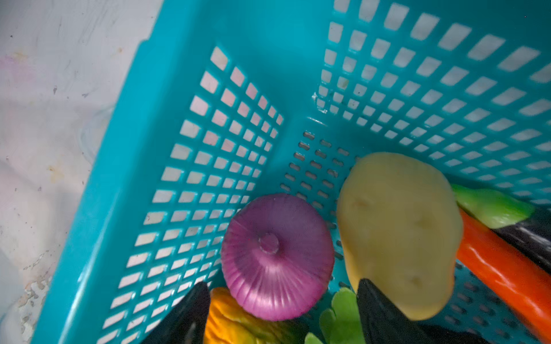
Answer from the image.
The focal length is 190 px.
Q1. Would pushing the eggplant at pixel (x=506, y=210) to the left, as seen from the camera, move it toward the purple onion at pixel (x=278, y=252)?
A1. Yes

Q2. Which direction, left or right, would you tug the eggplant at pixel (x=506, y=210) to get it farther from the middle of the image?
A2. Right

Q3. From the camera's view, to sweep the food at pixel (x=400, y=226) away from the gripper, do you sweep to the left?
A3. No

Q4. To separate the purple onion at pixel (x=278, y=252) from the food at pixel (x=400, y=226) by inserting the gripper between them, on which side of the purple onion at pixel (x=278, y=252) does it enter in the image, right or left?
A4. Right

